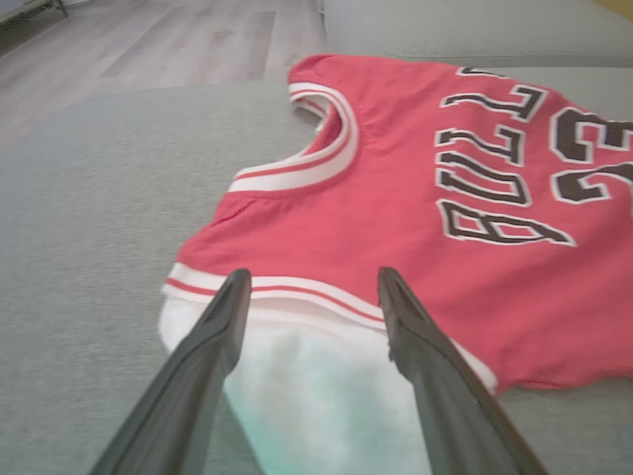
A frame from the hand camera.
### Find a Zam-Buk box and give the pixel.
Zam-Buk box not visible

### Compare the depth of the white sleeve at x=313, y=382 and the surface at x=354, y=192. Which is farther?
surface at x=354, y=192

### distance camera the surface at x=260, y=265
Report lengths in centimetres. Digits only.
17.2

